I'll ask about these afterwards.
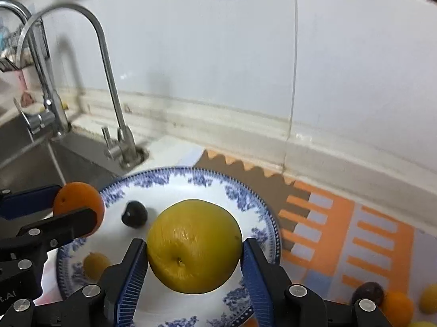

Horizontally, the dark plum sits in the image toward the left.
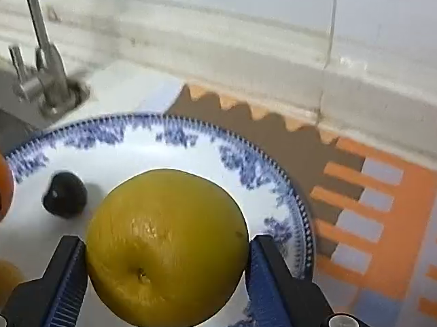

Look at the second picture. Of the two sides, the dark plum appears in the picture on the left.
